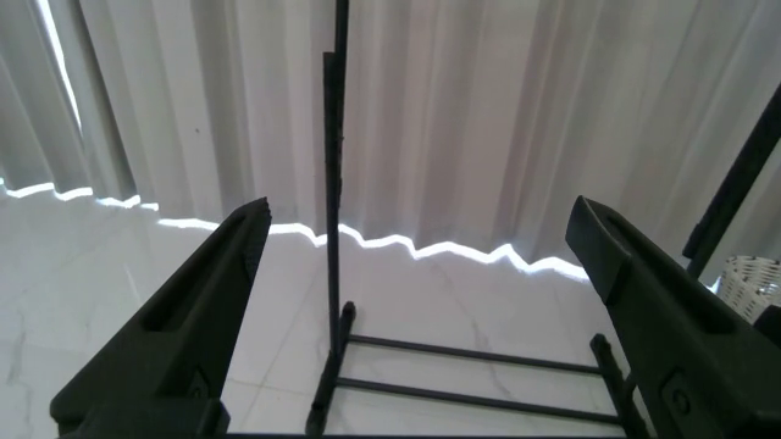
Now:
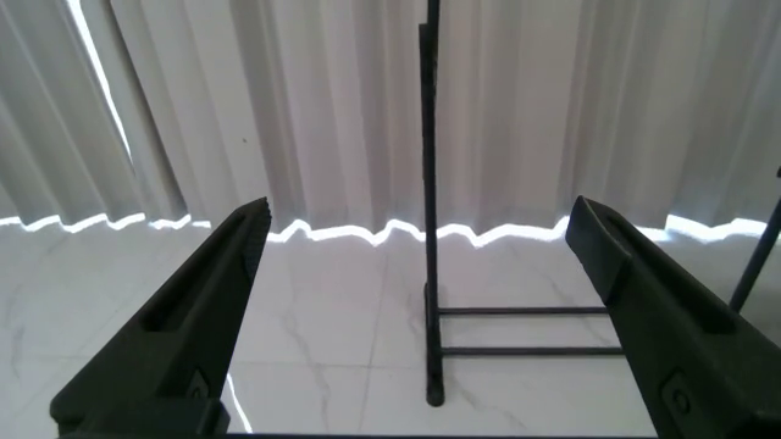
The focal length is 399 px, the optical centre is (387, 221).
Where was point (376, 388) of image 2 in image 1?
[260, 408]
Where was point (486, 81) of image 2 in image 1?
[436, 109]
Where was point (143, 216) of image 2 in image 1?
[90, 191]
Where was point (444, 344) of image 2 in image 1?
[342, 373]
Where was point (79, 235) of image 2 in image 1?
[22, 201]
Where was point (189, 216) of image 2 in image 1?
[138, 197]
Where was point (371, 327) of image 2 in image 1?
[277, 343]
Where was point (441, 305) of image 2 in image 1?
[353, 331]
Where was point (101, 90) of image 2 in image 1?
[57, 61]
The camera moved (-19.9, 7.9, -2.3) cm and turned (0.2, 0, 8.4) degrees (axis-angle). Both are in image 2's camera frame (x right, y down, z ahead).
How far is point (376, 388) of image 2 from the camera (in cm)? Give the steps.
Same point in image 1: (260, 408)
Lens distortion: small
With the camera's turn undone = (260, 408) rotated by (-0.2, 0, -8.4) degrees = (289, 426)
Shift in x = 289 - 376 = -87 px
Pixels from centre = 289 - 387 = -98 px
Depth = (focal length * move right - pixels from centre * move ahead) / shift = (399 * (-19.9) - (-98) * (-2.3)) / (-87) = (-7940.1 - 225.4) / (-87) = -8165.5 / (-87) = 93.9 cm
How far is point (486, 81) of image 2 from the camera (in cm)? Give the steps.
Same point in image 1: (436, 109)
Lens distortion: small
With the camera's turn undone = (436, 109) rotated by (-0.2, 0, -8.4) degrees = (419, 105)
Shift in x = 419 - 486 = -67 px
Pixels from centre = 419 - 387 = 32 px
Depth = (focal length * move right - pixels from centre * move ahead) / shift = (399 * (-19.9) - 32 * (-2.3)) / (-67) = (-7940.1 - (-73.6)) / (-67) = -7866.5 / (-67) = 117.4 cm
